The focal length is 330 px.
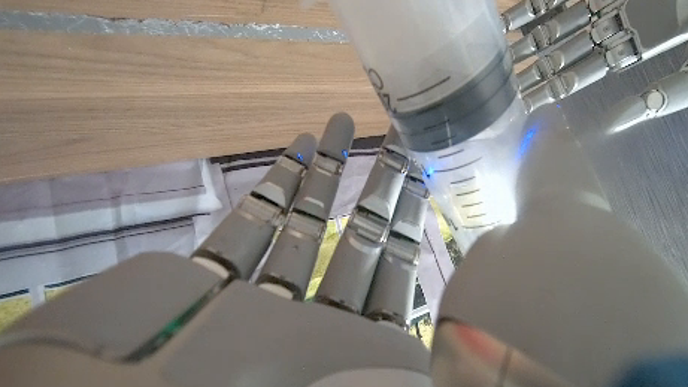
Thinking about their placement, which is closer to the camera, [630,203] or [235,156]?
[235,156]

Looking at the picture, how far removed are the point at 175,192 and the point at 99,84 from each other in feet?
0.626

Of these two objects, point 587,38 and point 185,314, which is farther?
point 587,38

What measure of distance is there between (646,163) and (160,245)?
6.306 feet

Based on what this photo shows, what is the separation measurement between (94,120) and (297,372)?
16.95 inches

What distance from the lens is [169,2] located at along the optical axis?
0.966 ft

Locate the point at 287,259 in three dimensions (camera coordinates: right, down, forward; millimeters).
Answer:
(-17, 19, 105)

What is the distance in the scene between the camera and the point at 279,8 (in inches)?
12.99

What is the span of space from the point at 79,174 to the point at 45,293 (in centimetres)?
14.2

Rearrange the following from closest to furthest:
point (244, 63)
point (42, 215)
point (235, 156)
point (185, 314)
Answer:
point (185, 314) → point (244, 63) → point (42, 215) → point (235, 156)

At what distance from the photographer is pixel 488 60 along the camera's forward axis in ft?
0.329

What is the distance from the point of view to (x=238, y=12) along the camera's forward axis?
0.322 metres

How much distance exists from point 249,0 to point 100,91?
0.171m

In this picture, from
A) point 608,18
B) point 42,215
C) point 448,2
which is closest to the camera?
point 448,2

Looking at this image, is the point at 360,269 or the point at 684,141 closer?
the point at 360,269

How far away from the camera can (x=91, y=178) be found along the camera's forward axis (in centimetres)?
48.8

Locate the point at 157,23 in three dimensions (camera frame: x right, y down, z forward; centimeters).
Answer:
(-15.0, -12.7, 30.8)

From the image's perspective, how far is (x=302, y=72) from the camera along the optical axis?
43.0 cm

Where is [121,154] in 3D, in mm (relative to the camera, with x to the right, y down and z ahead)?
(-278, -43, 469)

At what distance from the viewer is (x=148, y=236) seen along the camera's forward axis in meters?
0.482

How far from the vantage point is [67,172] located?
0.469 m

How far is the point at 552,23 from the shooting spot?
0.858 ft

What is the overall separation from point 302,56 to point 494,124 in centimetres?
33.1
